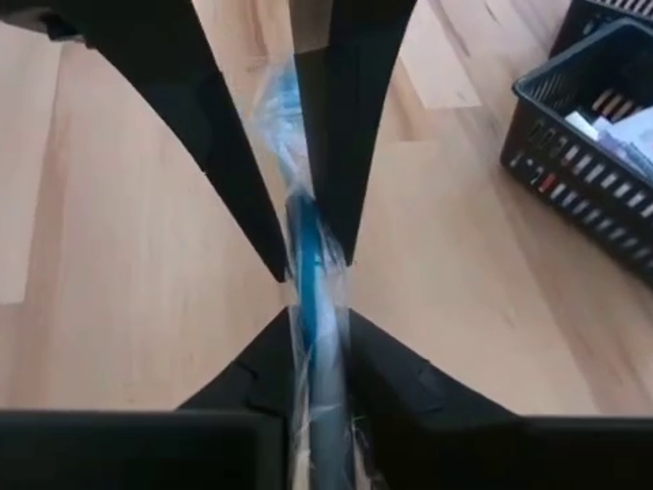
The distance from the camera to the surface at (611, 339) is 0.23 m.
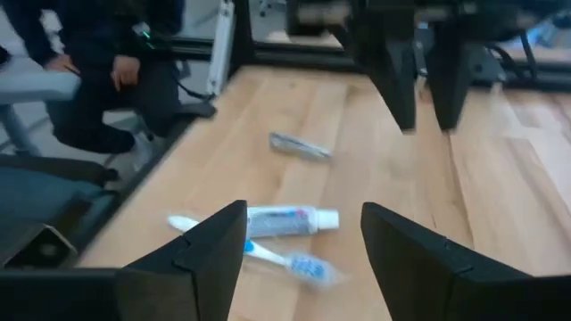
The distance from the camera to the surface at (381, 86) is 0.20 m.
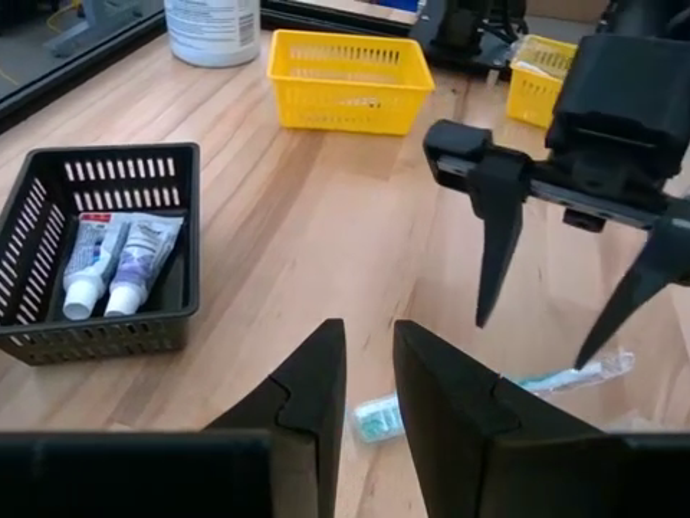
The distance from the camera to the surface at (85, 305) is 0.26 m.
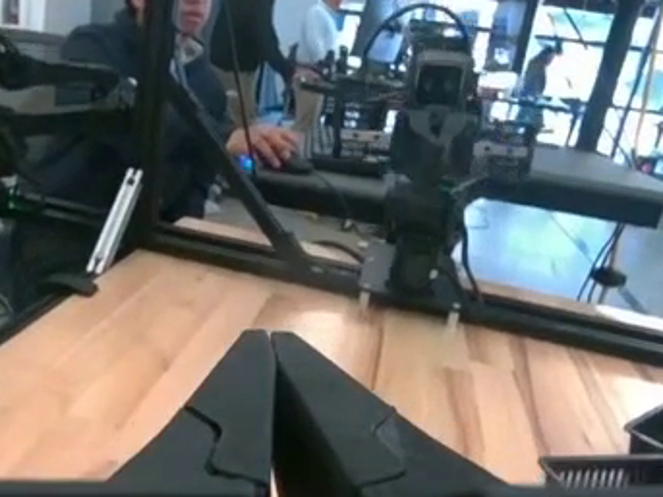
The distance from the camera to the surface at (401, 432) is 0.07 m.
